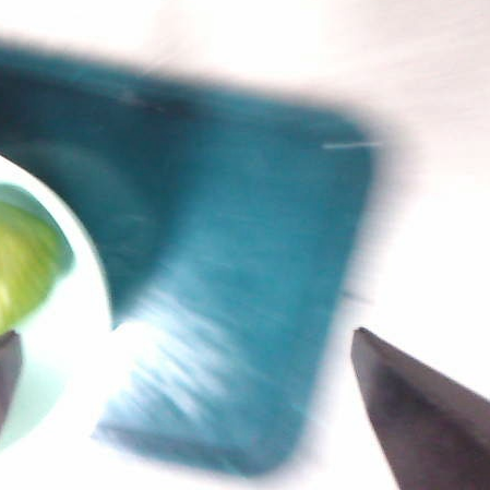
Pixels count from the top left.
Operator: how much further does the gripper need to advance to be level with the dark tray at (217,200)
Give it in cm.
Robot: Around 8.1 cm.
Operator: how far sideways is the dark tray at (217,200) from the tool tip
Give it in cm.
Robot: Right 1.1 cm.
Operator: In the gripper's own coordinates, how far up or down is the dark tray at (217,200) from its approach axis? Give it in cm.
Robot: Up 1.2 cm.
